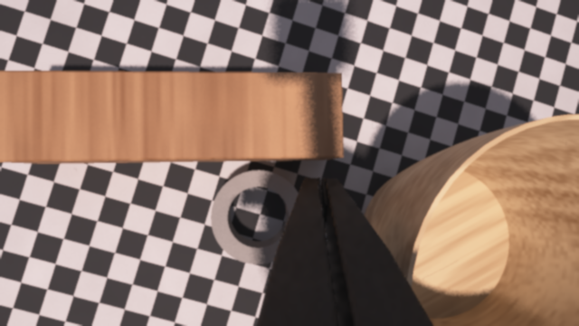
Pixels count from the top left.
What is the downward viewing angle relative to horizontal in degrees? 85
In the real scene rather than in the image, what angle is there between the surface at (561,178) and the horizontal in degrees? 82
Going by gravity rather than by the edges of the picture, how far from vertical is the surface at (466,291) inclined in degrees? 90
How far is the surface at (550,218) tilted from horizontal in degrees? 80
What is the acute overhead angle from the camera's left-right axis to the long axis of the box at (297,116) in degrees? 1
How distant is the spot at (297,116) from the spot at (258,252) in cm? 7.4
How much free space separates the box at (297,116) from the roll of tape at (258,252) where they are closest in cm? 0.5
